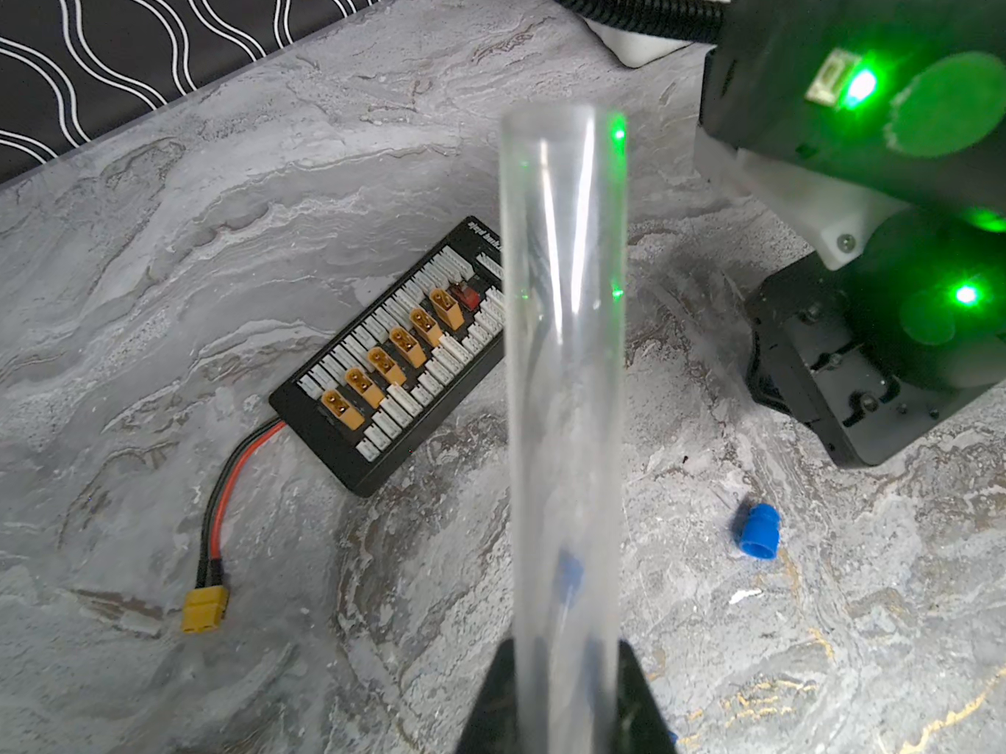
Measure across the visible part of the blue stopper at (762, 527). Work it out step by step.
Physical span ~ 2.3 cm
Edge pixels: (755, 557), (768, 505)
Span in pixels = sqrt((768 - 755)**2 + (557 - 505)**2) = 54 px
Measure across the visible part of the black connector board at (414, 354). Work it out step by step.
Physical span ~ 6.8 cm
Edge pixels: (369, 305), (458, 402)
Span in pixels = sqrt((458 - 369)**2 + (402 - 305)**2) = 132 px
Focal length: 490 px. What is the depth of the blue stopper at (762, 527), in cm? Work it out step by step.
Distance from the camera = focal length * physical span / span in pixels = 490 * 2.3 / 54 = 20.9 cm
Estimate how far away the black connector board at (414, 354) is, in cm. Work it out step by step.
Distance from the camera = focal length * physical span / span in pixels = 490 * 6.8 / 132 = 25.2 cm
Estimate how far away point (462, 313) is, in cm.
26.4
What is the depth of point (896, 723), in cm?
20.5
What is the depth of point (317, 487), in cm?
24.3
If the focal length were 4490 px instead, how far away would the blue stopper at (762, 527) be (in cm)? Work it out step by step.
Distance from the camera = focal length * physical span / span in pixels = 4490 * 2.3 / 54 = 191.2 cm
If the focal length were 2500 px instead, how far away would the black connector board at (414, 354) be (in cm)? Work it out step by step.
Distance from the camera = focal length * physical span / span in pixels = 2500 * 6.8 / 132 = 128.8 cm
